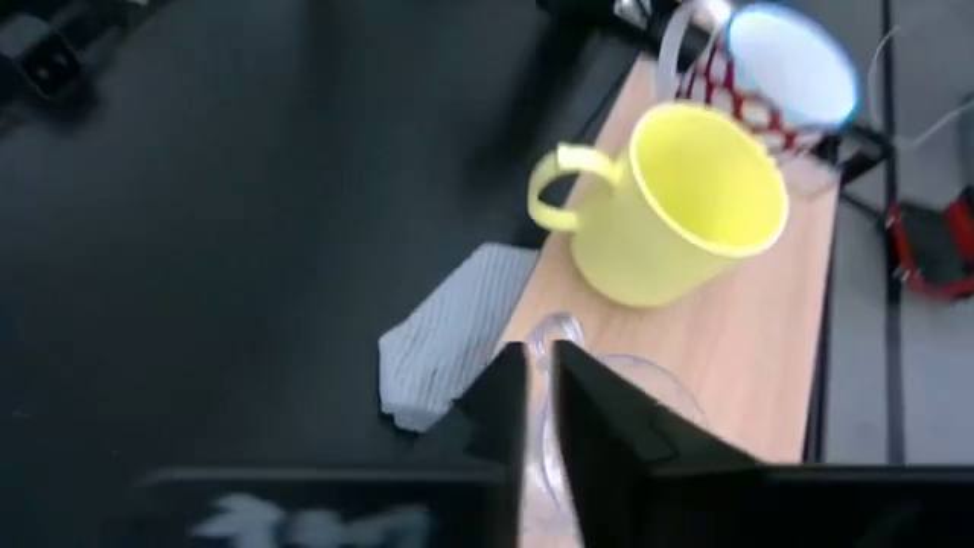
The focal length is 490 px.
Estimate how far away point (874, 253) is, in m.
1.895
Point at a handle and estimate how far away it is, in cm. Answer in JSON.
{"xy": [572, 159], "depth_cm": 23.1}
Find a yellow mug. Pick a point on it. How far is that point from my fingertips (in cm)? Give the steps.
Where the fingertips would meet: at (538, 357), depth ≈ 10.9 cm
Yellow mug: at (685, 210), depth ≈ 28.6 cm
Ahead = object depth − fingertip depth = 28.6 − 10.9 = 17.7 cm
Right of the fingertips ≈ 10.3 cm
Down from the fingertips ≈ -5.5 cm
Distance = √(ahead² + right² + down²) = √(17.7² + 10.3² + (-5.5)²) = 21.2 cm
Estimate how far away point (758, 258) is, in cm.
34.7
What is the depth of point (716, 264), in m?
0.228
